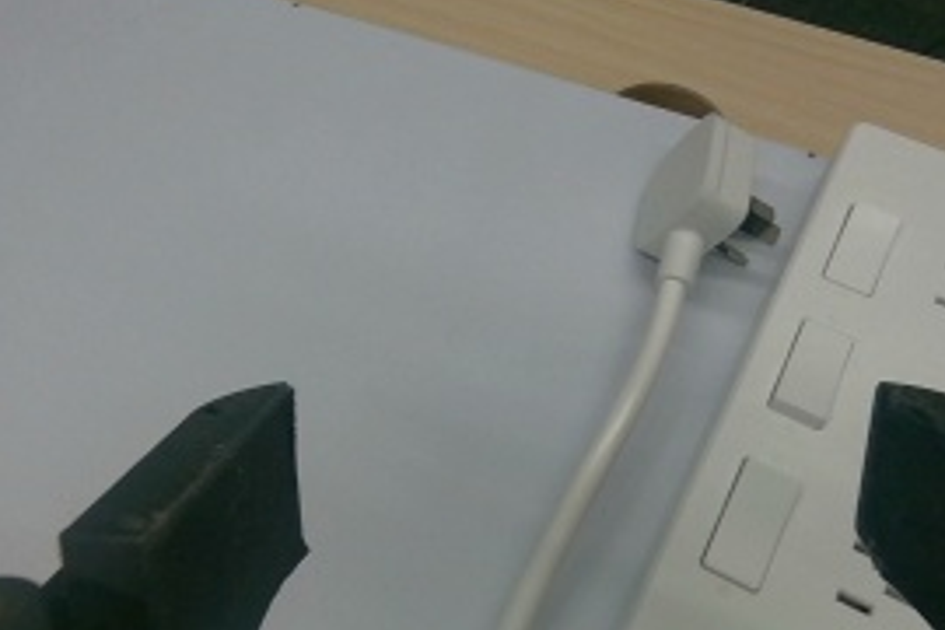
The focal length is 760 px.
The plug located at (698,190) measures 4 centimetres across.
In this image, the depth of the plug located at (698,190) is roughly 21 centimetres.
